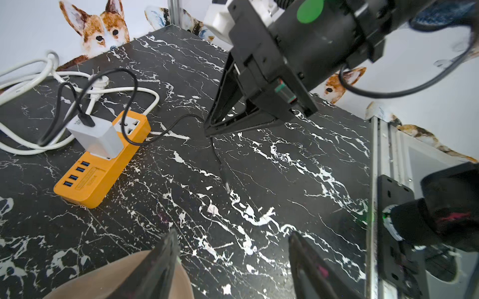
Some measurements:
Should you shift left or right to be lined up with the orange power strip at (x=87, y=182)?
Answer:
Left.
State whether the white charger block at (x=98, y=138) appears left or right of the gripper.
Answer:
Left.
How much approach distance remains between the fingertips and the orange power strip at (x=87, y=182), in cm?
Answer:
12.3 cm.
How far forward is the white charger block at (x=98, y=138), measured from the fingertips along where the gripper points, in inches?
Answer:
5.4 in.
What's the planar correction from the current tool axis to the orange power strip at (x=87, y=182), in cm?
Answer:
20.3 cm to the left, then 5.9 cm down.
